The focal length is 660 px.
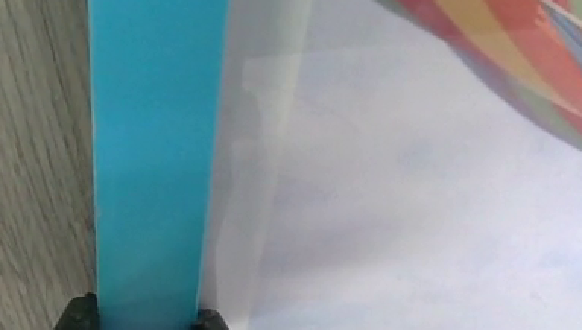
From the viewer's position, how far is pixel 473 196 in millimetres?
154

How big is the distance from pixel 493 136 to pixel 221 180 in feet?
0.18

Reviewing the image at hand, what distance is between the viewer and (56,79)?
0.12m

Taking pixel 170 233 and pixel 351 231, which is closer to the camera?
pixel 170 233

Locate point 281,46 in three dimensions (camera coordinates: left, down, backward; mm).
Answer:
(2, -21, -124)

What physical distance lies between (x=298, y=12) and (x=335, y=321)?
84 mm

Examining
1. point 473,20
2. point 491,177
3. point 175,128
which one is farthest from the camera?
point 491,177

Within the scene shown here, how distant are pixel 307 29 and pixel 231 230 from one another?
4.7 centimetres

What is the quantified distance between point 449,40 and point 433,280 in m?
0.06

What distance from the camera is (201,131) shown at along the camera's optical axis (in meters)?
0.11

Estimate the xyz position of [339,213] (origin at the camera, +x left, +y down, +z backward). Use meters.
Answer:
(-0.010, 0.011, -0.149)

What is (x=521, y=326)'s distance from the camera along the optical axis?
0.605ft

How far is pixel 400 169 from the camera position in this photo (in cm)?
14.5

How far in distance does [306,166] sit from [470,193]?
38 mm

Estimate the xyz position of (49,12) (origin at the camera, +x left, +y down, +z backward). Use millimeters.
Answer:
(42, -26, -111)

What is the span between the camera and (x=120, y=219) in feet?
0.38

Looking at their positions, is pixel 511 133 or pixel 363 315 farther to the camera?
pixel 363 315

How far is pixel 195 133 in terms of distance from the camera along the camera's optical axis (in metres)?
0.11

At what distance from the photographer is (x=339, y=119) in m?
0.14

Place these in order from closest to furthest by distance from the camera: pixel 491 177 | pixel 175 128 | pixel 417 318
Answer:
pixel 175 128, pixel 491 177, pixel 417 318

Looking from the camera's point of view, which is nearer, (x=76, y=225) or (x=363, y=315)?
(x=76, y=225)

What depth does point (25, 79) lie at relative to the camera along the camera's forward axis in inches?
4.61
